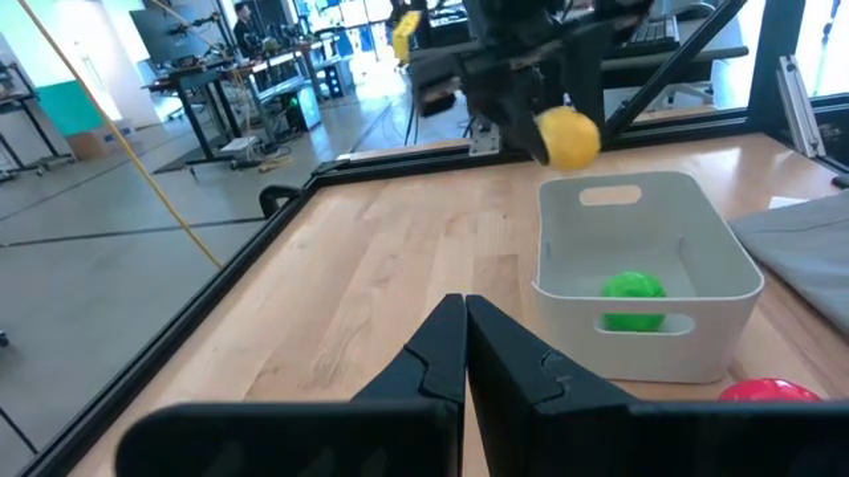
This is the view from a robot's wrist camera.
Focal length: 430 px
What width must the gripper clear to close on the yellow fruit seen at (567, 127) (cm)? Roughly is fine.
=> I'd put it at 4 centimeters.
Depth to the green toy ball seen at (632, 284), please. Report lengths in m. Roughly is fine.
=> The green toy ball seen at (632, 284) sits about 0.32 meters away.
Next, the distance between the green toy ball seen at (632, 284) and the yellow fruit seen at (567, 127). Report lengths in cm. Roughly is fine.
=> ~13 centimeters
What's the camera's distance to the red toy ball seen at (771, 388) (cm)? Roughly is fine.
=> The camera is 24 centimeters from the red toy ball seen at (771, 388).
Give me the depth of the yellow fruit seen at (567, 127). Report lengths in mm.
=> 291 millimeters, roughly.
